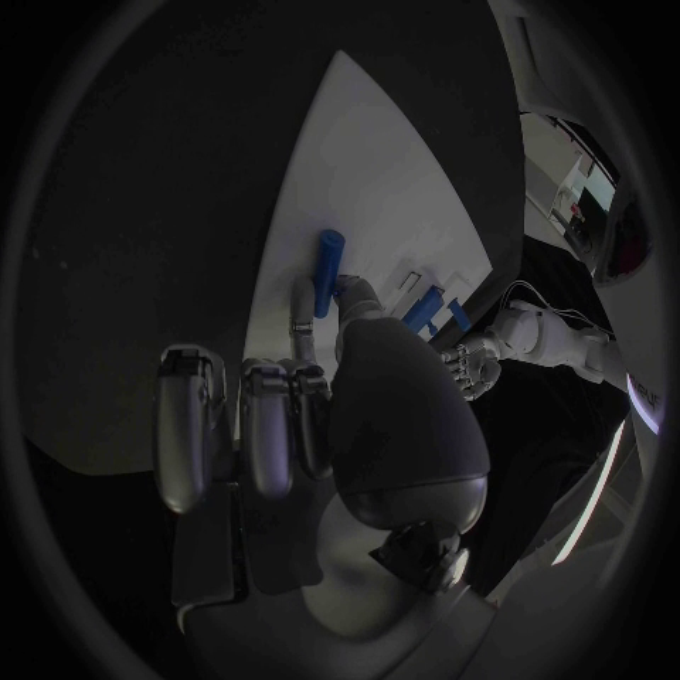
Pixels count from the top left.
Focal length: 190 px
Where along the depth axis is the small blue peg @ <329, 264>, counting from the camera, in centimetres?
about 10.9 centimetres

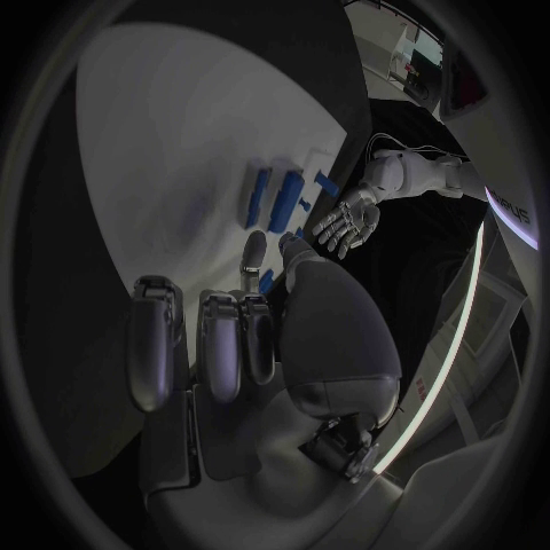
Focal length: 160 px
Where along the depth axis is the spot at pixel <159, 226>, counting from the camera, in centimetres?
about 8.3 centimetres

